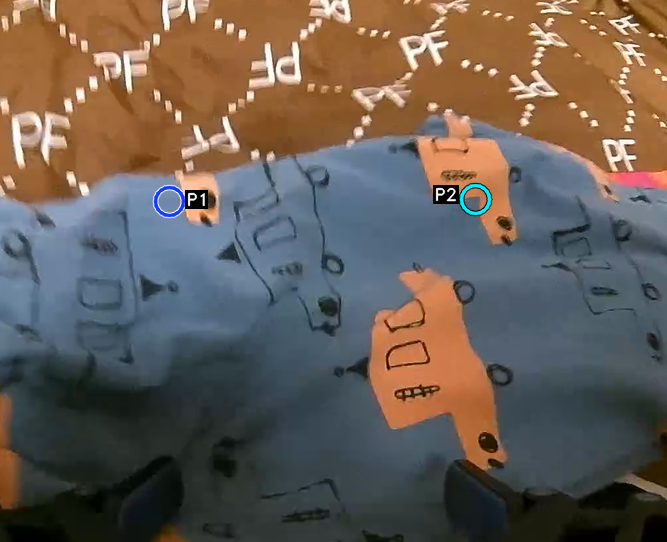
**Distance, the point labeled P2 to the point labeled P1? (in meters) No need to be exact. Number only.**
0.13

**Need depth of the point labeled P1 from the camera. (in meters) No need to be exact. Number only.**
0.19

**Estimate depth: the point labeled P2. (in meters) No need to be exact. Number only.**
0.22

